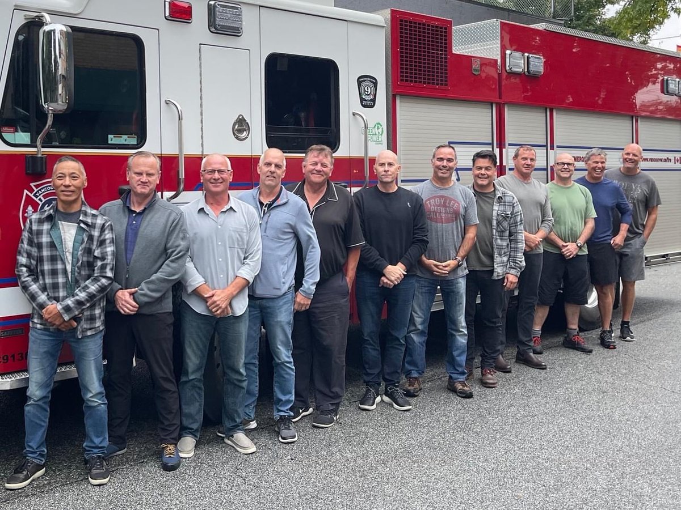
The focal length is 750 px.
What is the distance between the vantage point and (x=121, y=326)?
4312 millimetres

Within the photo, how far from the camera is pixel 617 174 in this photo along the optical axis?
7.86 m

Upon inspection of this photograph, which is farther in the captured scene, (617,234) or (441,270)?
(617,234)

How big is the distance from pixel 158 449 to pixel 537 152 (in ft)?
15.1

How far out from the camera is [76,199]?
411 centimetres

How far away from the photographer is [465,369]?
19.7 ft

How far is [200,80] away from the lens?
4.90m

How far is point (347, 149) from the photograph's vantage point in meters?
5.71

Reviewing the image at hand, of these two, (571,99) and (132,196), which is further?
(571,99)

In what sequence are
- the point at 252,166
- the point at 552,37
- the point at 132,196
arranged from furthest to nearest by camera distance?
the point at 552,37
the point at 252,166
the point at 132,196

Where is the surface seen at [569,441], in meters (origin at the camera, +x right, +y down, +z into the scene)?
(1.46, 1.19, 4.77)

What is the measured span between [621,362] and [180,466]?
4.15 meters

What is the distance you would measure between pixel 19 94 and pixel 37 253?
93 centimetres

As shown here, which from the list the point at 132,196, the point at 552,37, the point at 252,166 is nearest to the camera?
the point at 132,196

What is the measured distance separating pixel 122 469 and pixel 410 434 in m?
1.82

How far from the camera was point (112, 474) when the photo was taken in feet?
14.1

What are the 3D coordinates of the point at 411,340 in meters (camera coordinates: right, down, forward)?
(0.53, 0.65, 5.65)

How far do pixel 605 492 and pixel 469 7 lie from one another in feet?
46.0

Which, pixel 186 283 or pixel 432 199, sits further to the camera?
pixel 432 199

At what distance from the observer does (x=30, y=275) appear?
4.06 m

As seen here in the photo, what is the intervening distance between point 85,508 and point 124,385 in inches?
29.6

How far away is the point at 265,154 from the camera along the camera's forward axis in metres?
4.72

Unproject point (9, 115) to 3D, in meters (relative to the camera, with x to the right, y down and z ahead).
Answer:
(-1.85, -0.78, 4.20)
